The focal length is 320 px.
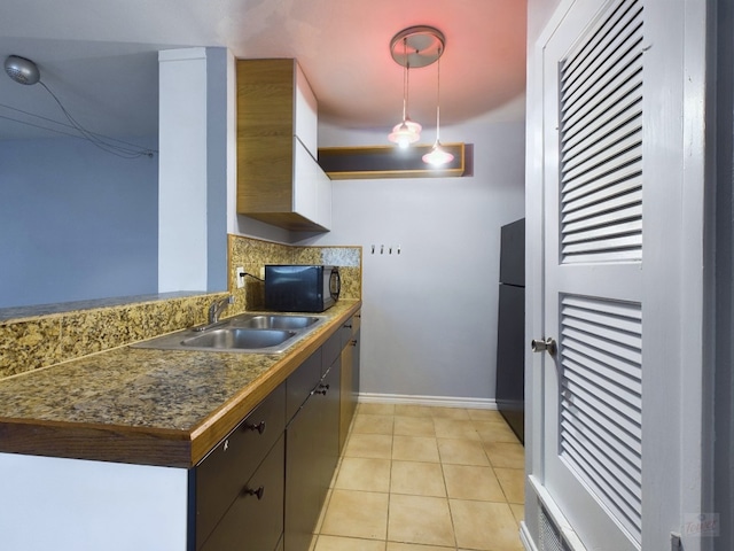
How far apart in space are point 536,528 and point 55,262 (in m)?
4.17

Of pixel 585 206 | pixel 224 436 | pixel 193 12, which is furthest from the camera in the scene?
pixel 193 12

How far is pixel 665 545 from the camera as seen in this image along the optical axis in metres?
0.63

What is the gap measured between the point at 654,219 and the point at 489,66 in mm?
1633

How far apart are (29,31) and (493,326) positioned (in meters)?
3.43

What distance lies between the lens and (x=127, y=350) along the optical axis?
1.05 meters

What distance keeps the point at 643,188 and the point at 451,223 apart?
2036mm

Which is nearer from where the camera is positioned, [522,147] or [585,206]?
[585,206]

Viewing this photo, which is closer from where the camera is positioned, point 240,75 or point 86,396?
point 86,396

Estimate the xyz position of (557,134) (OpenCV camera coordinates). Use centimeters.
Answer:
(66, -49, 111)

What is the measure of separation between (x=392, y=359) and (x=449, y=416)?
2.08ft

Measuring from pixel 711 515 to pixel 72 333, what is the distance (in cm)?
152

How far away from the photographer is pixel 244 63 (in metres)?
1.84

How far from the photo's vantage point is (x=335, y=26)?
157 cm

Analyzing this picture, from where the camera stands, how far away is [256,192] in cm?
184

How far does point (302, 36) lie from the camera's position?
1.64 m

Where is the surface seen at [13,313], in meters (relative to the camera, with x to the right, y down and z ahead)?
(-0.99, 0.11, 0.89)

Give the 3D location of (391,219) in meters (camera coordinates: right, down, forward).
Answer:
(0.22, -0.49, 2.78)

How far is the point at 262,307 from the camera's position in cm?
219

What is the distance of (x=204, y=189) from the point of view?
5.75 feet

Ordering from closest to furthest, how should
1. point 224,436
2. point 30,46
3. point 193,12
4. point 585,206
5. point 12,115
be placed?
1. point 224,436
2. point 585,206
3. point 193,12
4. point 30,46
5. point 12,115

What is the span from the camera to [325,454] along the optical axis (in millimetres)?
1548

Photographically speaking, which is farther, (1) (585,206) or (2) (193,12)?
(2) (193,12)
